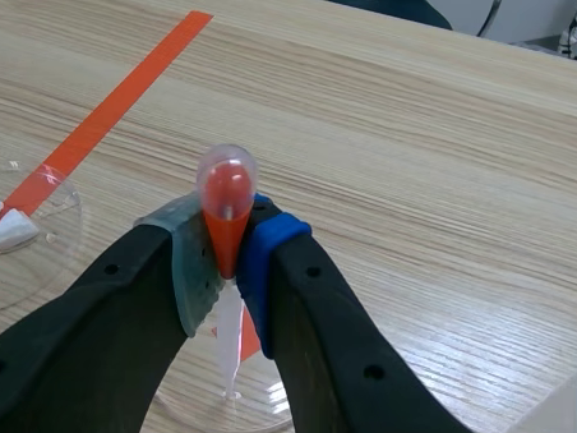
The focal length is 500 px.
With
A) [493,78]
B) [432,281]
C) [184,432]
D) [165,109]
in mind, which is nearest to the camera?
[184,432]

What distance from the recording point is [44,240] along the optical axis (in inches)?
9.82

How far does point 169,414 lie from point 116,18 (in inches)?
11.95

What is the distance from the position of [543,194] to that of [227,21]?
25.6cm

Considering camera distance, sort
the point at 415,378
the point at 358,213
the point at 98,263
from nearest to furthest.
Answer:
the point at 415,378 < the point at 98,263 < the point at 358,213

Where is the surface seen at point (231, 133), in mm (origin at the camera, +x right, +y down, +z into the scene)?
(-35, -51, 308)

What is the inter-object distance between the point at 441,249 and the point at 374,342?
20.3 centimetres

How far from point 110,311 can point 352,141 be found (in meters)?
0.246

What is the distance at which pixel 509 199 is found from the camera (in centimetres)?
28.8

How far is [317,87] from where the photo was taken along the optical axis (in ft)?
1.111

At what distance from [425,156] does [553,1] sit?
4.382ft

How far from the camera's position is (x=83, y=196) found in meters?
0.271

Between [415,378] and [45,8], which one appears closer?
[415,378]

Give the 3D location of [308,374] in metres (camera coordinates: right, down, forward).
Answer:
(0.003, 0.025, 0.080)

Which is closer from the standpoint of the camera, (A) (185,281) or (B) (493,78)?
(A) (185,281)

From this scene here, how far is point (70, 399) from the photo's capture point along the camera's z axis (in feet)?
0.235

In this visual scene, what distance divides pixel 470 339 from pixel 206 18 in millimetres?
299

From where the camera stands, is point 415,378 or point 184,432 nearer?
point 415,378

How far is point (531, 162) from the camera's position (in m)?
0.307

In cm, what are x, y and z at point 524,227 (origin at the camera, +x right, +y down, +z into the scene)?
(12.9, 0.6, 27.6)

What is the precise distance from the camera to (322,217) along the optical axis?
27.2 cm

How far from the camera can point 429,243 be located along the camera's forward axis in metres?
0.266

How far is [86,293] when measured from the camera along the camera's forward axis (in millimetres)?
82
